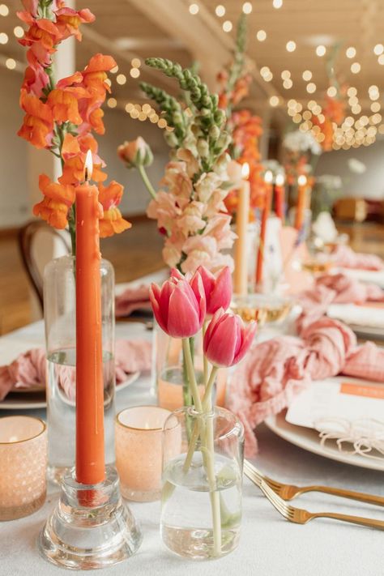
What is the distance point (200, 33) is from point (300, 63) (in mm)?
2910

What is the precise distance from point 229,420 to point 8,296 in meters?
5.11

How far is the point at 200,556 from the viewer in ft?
1.81

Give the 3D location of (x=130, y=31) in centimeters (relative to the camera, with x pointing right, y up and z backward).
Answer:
(-78, 322, -720)

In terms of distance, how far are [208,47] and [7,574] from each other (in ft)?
23.0

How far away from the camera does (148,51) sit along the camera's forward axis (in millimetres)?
8266

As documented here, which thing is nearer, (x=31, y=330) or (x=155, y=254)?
(x=31, y=330)

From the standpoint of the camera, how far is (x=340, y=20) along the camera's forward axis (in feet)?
20.5

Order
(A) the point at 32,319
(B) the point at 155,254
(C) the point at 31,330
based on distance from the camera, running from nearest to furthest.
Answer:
(C) the point at 31,330 → (A) the point at 32,319 → (B) the point at 155,254

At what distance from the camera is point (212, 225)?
2.32ft

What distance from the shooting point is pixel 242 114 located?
163 cm

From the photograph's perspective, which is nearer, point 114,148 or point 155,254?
point 155,254

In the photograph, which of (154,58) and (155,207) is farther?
(155,207)

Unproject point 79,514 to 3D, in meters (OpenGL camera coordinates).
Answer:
(-0.11, -0.21, -0.54)

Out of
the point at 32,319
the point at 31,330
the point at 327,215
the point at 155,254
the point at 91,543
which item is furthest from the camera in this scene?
the point at 155,254

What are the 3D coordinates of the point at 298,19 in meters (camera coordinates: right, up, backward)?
(1.16, 2.92, -6.26)

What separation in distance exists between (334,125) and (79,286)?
7.05 feet

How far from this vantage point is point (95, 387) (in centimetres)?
51

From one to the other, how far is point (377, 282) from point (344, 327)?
997mm

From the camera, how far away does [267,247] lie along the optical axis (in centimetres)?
166

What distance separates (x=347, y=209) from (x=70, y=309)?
18.1 meters

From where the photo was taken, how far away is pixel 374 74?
9.50 meters

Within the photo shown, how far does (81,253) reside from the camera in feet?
1.60
